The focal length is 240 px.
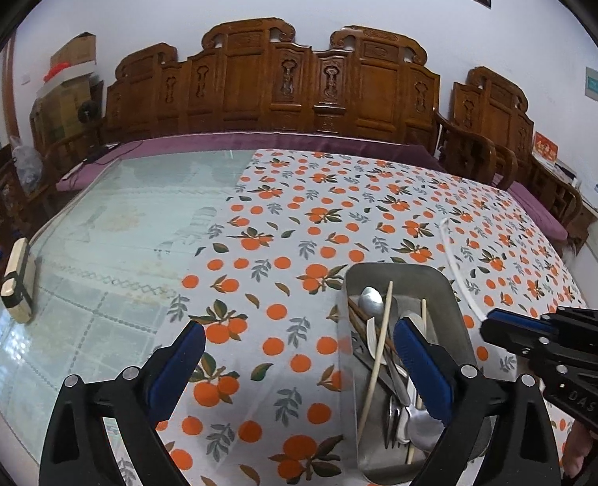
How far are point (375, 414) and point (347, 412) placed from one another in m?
0.043

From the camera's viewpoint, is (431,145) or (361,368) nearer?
(361,368)

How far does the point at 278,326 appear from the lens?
0.797 feet

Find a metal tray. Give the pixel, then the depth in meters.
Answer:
[438, 301], 0.241 meters

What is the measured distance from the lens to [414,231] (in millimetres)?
380

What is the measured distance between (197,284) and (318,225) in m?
0.201

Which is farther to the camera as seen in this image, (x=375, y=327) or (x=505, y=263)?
(x=505, y=263)

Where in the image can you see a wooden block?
(19,282)

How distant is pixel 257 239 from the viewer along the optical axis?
0.345 meters

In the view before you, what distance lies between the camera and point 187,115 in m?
1.151

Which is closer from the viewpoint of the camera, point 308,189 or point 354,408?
point 354,408

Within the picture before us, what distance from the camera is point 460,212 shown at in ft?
1.471

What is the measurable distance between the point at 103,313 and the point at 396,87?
4.646 ft

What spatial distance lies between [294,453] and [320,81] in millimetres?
1349

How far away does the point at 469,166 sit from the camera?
2.467 feet

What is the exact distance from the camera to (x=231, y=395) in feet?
0.601

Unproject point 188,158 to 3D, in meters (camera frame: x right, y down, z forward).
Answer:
(-0.306, -0.239, 0.597)

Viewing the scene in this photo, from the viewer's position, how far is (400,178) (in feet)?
1.770

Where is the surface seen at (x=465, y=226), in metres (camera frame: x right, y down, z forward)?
(0.337, -0.038, 0.406)
